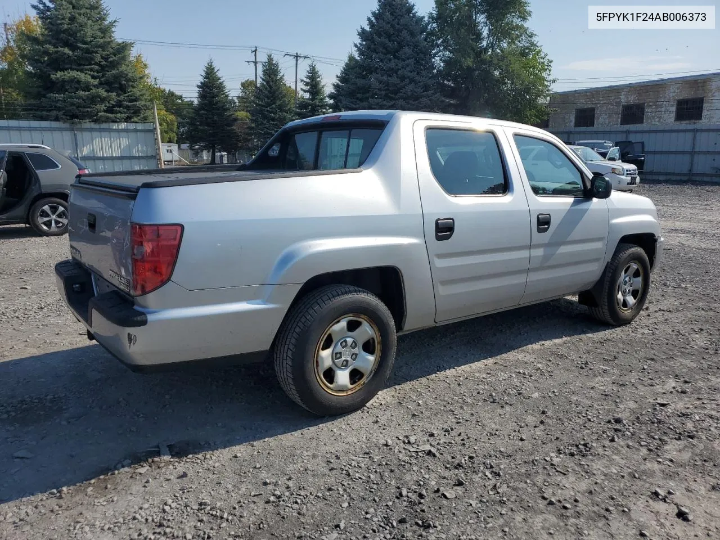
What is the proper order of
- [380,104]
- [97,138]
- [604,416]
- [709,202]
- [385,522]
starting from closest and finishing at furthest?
1. [385,522]
2. [604,416]
3. [709,202]
4. [97,138]
5. [380,104]

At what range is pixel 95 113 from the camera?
26.0 meters

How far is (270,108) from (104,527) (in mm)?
42375

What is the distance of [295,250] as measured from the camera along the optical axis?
3240 millimetres

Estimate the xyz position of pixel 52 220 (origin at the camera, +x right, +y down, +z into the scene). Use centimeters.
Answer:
(-560, -91, 1047)

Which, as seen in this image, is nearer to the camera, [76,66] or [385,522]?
[385,522]

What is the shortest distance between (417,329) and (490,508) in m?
1.48

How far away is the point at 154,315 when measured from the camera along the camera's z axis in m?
2.96

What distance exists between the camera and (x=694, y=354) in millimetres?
4762

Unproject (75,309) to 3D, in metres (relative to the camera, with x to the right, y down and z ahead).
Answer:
(-1.82, 0.25, 3.67)

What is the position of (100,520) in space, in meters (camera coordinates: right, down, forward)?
(-1.18, 1.15, 2.63)

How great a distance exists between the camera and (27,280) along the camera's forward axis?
23.4 ft

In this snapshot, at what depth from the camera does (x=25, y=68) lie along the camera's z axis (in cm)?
2970

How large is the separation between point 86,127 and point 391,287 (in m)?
25.3

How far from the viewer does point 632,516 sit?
2.66 metres

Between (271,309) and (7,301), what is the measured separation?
4408 millimetres

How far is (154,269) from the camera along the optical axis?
2932mm

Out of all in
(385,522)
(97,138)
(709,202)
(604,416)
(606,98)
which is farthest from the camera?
(606,98)

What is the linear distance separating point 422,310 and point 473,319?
189 cm

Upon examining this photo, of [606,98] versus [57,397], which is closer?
[57,397]

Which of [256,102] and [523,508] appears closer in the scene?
[523,508]

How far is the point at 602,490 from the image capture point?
2865 millimetres

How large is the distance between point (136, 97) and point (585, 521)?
29198mm
